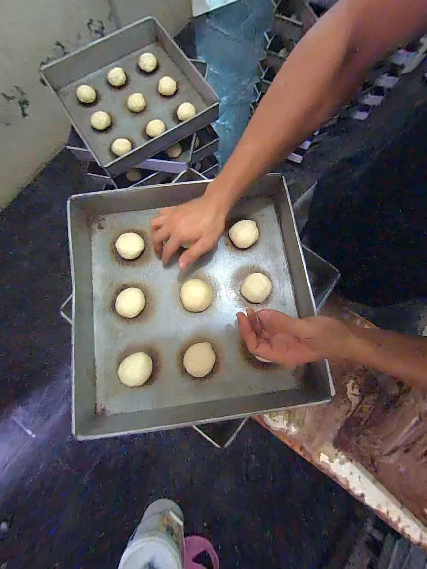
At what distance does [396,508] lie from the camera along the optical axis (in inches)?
20.13

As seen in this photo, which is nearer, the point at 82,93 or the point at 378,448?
the point at 378,448

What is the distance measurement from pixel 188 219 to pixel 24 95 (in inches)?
66.73

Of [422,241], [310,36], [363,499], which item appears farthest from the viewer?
[363,499]

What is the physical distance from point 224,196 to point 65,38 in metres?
1.82

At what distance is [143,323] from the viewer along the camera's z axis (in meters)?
0.41

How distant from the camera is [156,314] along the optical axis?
42.0cm

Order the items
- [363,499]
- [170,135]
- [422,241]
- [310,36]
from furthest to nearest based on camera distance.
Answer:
[170,135] > [363,499] > [422,241] > [310,36]

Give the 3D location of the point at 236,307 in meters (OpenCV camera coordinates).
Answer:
(0.045, 0.046, 0.420)

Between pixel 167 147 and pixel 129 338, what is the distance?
61.1 centimetres

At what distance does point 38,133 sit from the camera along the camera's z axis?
1421 millimetres

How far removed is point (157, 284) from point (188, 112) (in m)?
0.62

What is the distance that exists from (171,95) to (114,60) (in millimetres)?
229

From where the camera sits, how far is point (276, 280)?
0.43 metres

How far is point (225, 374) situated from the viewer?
39.0 centimetres

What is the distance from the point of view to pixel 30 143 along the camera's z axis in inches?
55.98

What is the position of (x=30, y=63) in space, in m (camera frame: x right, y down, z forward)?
(-1.057, -1.280, 1.234)

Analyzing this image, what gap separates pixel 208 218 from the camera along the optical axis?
352mm

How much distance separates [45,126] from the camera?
1411 mm

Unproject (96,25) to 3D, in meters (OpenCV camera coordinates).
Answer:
(-0.702, -1.555, 1.277)

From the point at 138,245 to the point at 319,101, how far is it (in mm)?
359

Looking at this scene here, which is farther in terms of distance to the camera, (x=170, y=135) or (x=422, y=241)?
(x=170, y=135)

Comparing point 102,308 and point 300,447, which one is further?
point 300,447
